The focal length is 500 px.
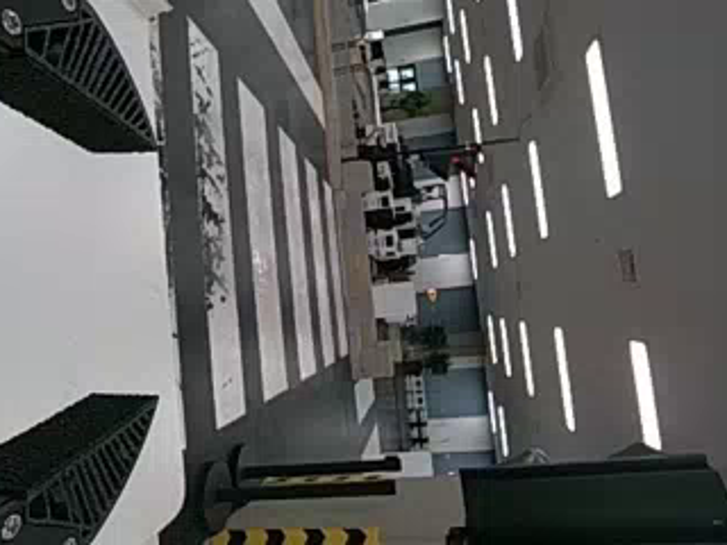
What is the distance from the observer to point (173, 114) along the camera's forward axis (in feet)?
7.813

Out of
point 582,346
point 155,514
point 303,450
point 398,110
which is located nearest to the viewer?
point 155,514

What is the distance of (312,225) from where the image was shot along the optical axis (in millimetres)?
5220

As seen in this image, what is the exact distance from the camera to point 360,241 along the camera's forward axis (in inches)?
306.57

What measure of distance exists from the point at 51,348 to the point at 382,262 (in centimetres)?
992.5

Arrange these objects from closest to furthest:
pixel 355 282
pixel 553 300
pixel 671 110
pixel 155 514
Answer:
1. pixel 155 514
2. pixel 671 110
3. pixel 553 300
4. pixel 355 282

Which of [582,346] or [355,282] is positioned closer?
[582,346]

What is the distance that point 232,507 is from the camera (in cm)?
255.4

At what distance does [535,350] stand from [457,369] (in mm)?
7400

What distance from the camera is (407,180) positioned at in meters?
10.430

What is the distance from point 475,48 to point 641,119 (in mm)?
7220

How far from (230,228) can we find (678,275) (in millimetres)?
2851

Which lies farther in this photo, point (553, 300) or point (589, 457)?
point (553, 300)

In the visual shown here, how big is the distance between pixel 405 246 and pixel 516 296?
2.440 m

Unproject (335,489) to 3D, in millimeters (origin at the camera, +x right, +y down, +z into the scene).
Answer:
(-132, 984, 2230)

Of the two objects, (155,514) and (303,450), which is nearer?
(155,514)

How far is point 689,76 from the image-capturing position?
2921mm

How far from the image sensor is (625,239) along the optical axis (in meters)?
4.015

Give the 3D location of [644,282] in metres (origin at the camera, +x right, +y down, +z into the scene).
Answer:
(2.054, 0.075, 3.758)

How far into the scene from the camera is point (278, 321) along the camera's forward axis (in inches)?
145.88

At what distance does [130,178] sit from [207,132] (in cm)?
231.0

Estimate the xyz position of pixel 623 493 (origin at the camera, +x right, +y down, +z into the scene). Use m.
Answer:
(0.750, 0.643, 1.477)

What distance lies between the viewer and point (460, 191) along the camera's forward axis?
15.197 m
